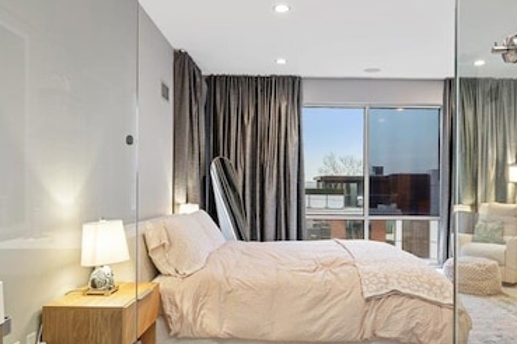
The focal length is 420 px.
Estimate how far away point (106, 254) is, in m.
2.131
